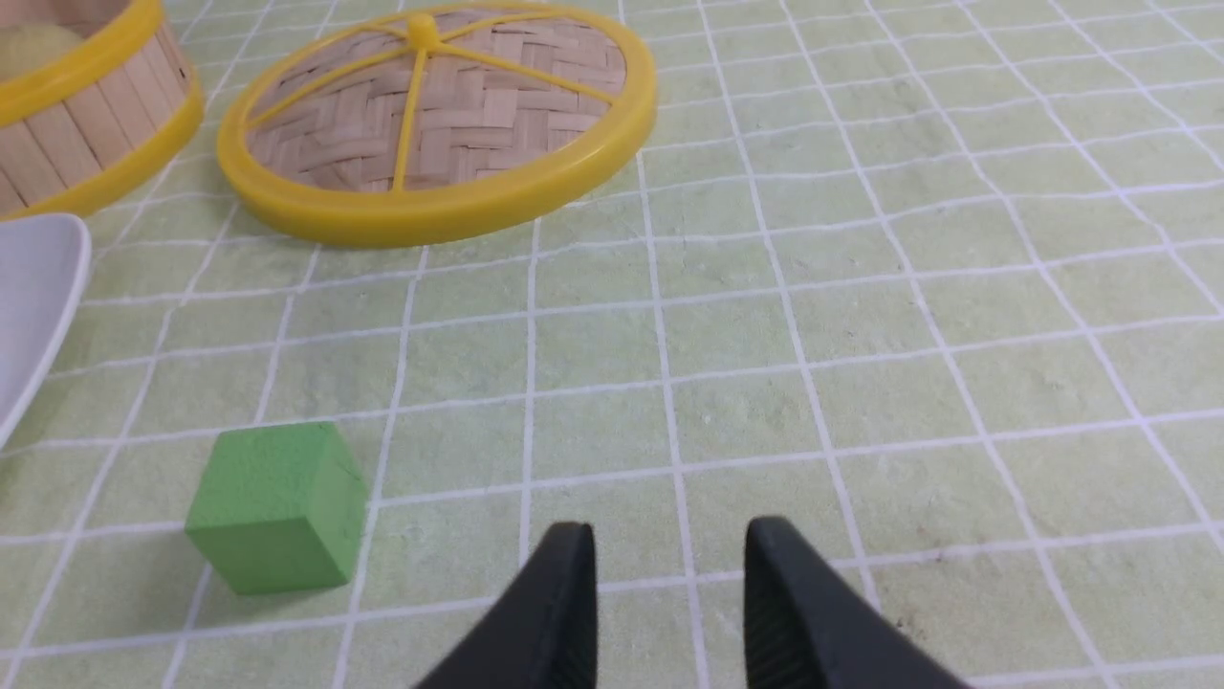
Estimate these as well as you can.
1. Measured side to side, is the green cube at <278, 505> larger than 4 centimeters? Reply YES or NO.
YES
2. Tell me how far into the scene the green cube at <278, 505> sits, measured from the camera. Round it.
24 centimeters
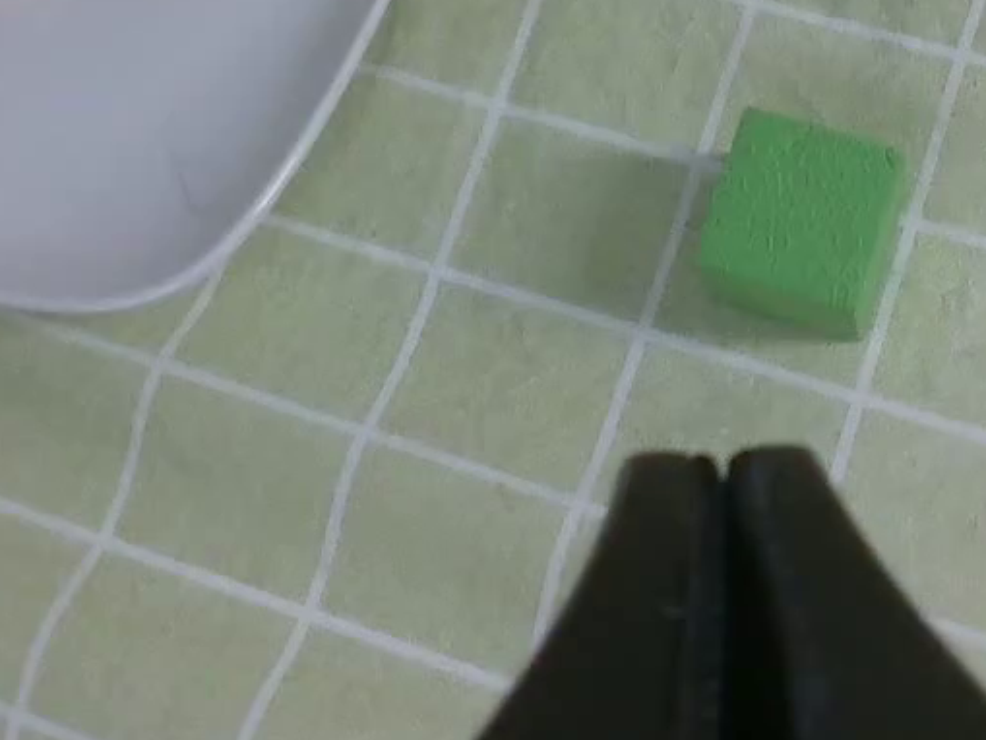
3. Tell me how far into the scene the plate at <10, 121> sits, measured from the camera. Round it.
41 centimeters
